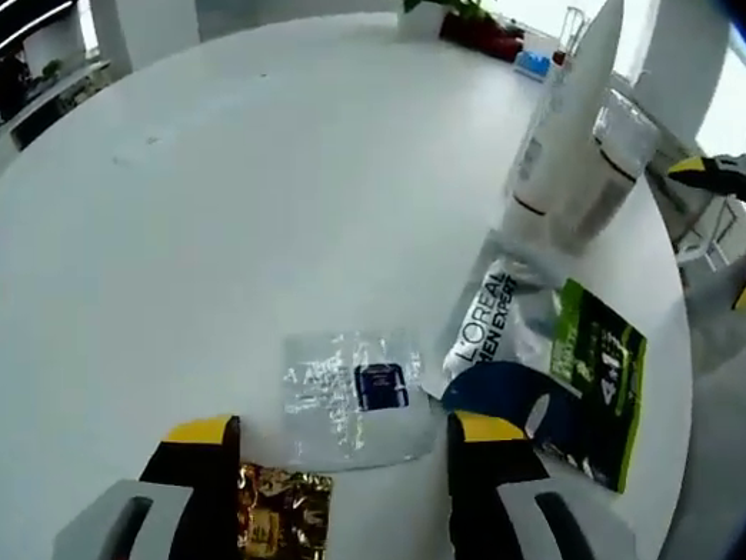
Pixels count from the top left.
Prompt: Using screen coordinates where y increases downward, is the dy needed to move a cursor from the dark blue label seen at (365, 393) to the gold sachet seen at (282, 526) positive or negative?
Response: positive

Prompt: If the photo is trimmed a little at a time from the top, which of the dark blue label seen at (365, 393) or the gold sachet seen at (282, 526) gets cut off first?
Response: the dark blue label

